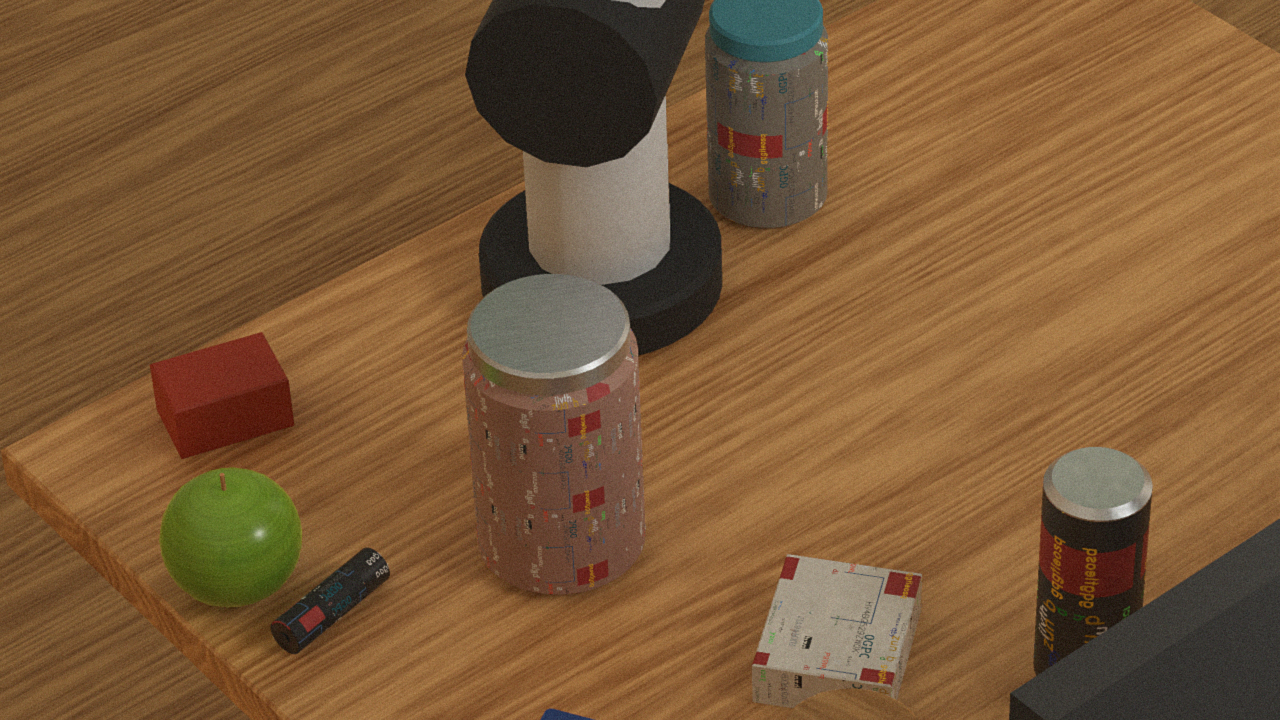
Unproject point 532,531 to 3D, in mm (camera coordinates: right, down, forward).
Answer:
(-56, 89, 1870)

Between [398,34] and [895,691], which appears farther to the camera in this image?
[398,34]

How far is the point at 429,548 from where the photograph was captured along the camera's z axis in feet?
6.351

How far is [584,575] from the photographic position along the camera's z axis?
1.891m

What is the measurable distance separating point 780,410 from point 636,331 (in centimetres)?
9.4

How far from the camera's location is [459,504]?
6.436ft

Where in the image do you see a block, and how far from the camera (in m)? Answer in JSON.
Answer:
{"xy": [222, 395], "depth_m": 1.982}

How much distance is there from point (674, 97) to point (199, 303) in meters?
0.524

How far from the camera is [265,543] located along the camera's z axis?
186.7 cm

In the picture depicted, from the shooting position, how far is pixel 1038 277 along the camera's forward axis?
6.870ft

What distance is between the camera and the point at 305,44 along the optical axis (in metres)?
3.581

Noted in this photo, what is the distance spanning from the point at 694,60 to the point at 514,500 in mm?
1722

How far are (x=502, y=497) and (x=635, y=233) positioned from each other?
0.229 metres

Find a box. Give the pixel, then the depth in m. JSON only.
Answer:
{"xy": [835, 631], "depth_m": 1.839}

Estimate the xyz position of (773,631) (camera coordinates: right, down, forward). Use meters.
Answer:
(0.068, 0.138, 1.840)

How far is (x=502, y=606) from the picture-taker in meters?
1.900

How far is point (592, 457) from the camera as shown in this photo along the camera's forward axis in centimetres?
184.2

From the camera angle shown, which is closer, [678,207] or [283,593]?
[283,593]

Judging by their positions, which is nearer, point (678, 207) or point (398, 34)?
point (678, 207)
